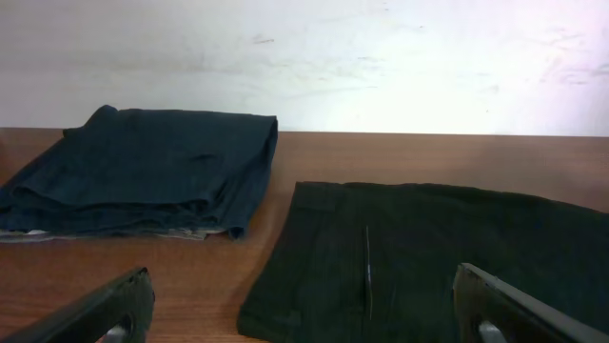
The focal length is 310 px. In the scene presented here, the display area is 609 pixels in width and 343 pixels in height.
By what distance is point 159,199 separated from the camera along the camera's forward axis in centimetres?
33.5

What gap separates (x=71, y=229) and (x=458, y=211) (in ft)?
1.490

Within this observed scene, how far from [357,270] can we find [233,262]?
129mm

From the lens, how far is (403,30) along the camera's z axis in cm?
54.1

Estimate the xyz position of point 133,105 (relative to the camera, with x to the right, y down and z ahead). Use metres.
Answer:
(-0.324, -0.126, 0.580)

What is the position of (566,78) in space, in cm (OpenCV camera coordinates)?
(51.1, -18.3, 59.8)

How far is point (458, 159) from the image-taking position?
21.58 inches

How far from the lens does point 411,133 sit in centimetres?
63.7

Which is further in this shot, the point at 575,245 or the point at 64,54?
the point at 64,54

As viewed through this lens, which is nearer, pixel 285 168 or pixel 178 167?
pixel 178 167

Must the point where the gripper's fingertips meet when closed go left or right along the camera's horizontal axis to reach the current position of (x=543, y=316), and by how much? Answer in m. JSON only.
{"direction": "right", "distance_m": 0.050}

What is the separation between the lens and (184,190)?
13.61 inches

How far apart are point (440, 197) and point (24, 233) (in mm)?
494

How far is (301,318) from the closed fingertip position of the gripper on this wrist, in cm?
19.8

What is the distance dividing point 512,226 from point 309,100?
0.387 m

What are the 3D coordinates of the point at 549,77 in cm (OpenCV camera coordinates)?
(47.6, -18.4, 59.5)

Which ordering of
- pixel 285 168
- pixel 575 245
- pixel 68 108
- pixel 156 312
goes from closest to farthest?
1. pixel 156 312
2. pixel 575 245
3. pixel 285 168
4. pixel 68 108

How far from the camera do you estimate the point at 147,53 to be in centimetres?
53.7

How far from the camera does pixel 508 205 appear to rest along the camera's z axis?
0.408 metres

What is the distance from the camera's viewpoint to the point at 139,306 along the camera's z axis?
0.088 metres

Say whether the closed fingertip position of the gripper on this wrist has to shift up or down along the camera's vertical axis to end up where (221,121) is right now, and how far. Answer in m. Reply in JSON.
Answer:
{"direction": "up", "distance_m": 0.112}

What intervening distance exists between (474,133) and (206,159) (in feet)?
1.800

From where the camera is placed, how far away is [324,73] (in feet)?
1.874

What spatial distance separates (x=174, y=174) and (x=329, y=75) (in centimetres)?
33.9

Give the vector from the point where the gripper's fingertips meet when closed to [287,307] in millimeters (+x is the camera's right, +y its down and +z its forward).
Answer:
(-15, 88, 183)

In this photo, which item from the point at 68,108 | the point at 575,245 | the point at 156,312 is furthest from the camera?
the point at 68,108

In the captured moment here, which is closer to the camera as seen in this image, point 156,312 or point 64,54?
point 156,312
